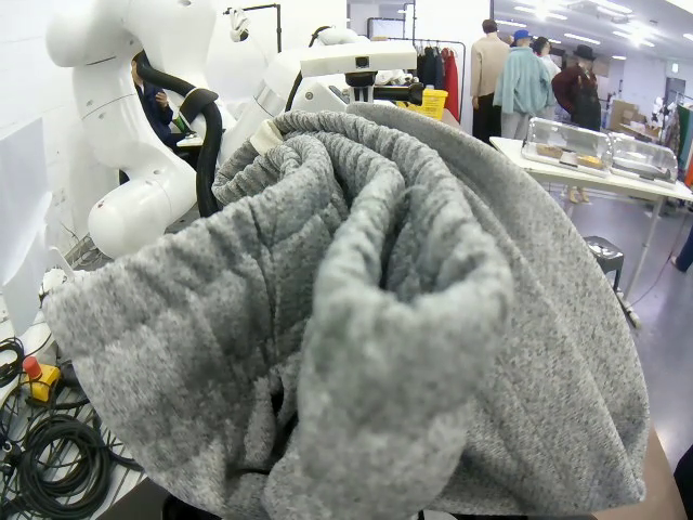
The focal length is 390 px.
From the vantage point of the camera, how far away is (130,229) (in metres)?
0.548

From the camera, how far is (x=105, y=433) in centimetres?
58.9

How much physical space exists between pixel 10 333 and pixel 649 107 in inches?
265.93

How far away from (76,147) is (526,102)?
3925mm

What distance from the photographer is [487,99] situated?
3539mm

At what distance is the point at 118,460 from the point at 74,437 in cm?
10.8

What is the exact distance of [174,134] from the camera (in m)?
2.585

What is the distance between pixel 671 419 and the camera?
1271 mm

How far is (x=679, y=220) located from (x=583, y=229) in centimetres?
171.0

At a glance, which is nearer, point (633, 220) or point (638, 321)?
point (638, 321)

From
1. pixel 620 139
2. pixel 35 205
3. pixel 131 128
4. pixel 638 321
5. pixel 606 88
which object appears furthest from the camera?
pixel 606 88

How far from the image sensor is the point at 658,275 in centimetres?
229.0

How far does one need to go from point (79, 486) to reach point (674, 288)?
130.06 inches

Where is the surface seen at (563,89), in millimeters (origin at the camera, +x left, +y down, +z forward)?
(-2042, -1708, 3028)

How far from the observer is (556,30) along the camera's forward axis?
4.176m

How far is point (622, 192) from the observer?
4.783ft

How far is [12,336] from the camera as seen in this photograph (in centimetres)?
67.3

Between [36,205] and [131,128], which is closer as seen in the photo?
[131,128]

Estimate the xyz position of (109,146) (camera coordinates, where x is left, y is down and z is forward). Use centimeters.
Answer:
(43.0, -22.4, 59.5)

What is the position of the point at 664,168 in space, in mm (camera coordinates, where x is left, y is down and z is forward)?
(-1584, -509, 1448)

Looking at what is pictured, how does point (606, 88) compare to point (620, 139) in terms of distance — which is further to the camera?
point (606, 88)

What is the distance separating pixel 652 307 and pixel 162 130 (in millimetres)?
3524

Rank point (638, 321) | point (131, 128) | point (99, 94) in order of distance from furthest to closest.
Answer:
1. point (638, 321)
2. point (131, 128)
3. point (99, 94)
